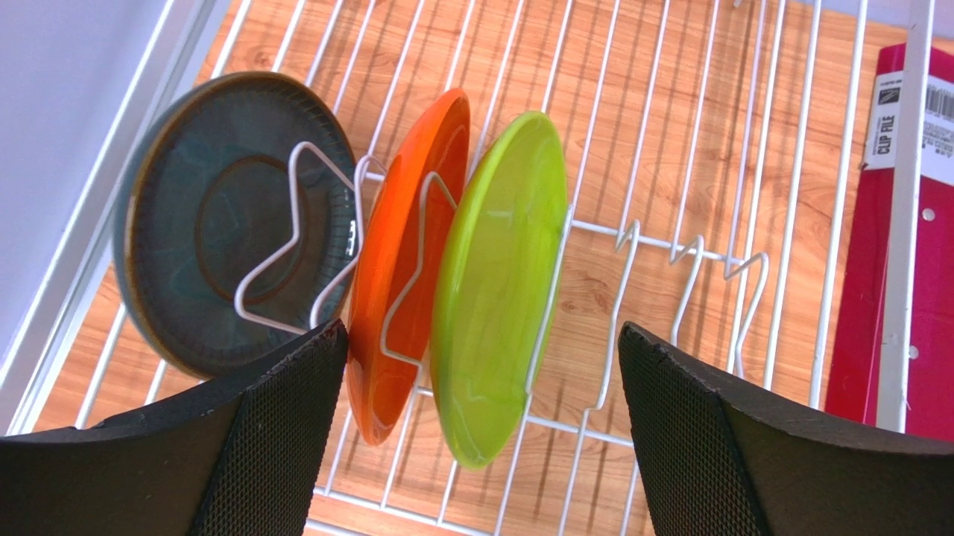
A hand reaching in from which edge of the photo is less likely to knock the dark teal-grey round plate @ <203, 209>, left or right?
Right.
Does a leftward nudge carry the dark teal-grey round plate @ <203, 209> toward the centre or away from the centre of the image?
Away from the centre.
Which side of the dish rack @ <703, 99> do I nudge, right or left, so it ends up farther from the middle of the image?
Left.
